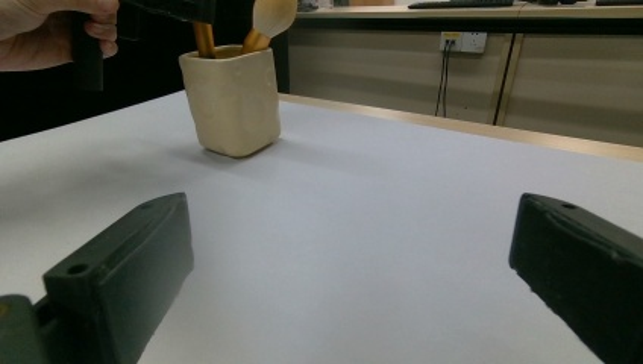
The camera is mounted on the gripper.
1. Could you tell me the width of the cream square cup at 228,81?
about 9.7 cm
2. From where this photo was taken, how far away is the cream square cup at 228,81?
about 32.4 cm
